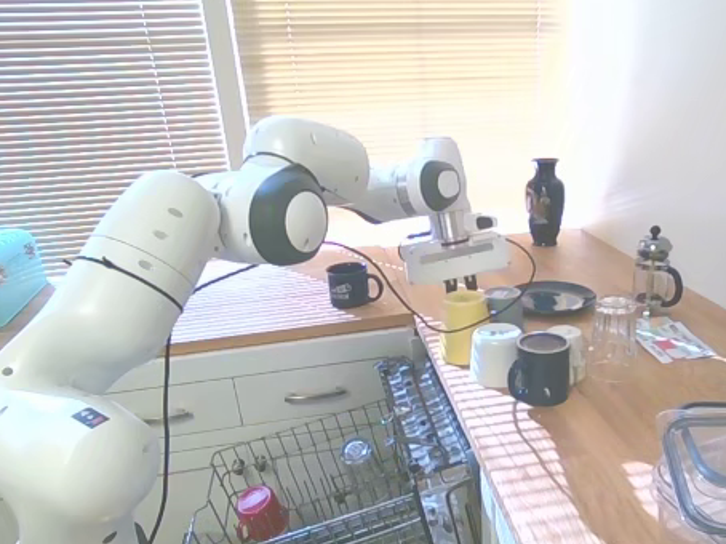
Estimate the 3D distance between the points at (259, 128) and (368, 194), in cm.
32.5
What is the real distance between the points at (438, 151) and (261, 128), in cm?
39.4
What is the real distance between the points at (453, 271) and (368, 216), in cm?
19.0
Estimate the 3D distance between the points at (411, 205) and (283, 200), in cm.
39.4
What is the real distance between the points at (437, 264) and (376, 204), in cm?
16.9
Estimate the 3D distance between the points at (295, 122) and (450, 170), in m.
0.34
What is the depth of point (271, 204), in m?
0.67
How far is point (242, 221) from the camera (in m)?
0.69
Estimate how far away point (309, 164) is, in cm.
77.4
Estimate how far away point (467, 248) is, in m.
1.17
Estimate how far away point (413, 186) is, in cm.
102.7
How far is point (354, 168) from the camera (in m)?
0.84
